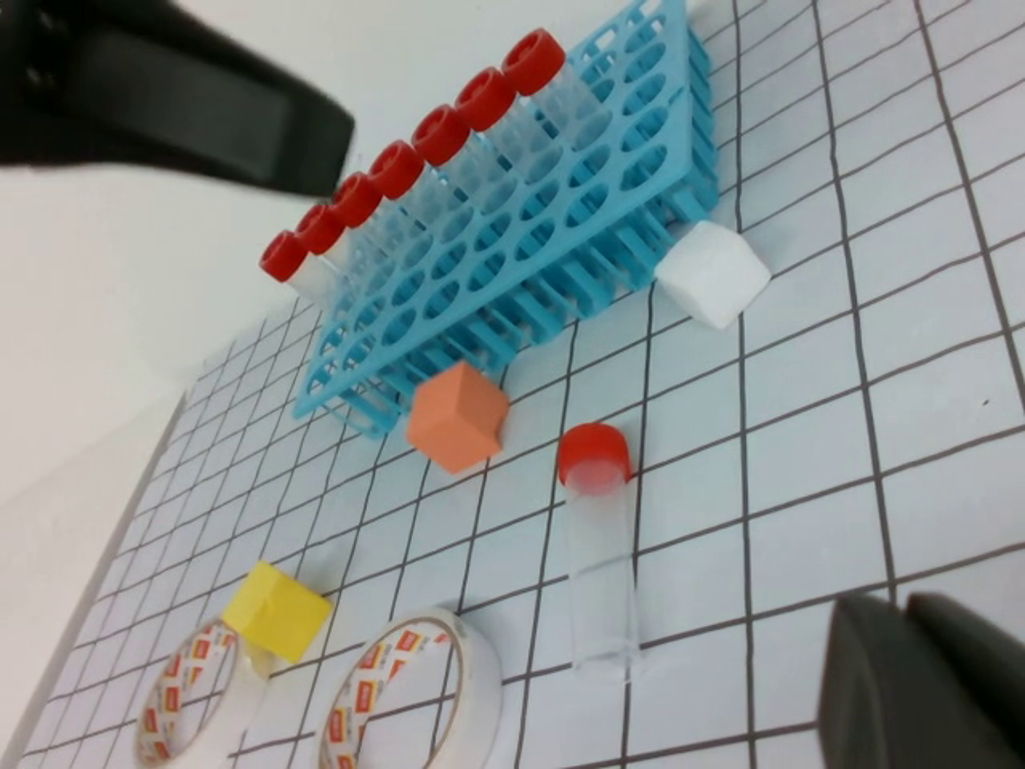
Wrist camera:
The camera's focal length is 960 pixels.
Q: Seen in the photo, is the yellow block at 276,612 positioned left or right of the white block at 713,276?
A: left
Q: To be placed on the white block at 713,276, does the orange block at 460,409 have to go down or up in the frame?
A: up
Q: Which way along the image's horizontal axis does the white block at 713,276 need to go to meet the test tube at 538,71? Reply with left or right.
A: left
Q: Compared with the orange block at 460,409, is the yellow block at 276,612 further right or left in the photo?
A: left
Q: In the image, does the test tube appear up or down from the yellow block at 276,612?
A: up
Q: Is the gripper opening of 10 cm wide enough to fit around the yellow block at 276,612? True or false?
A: True.
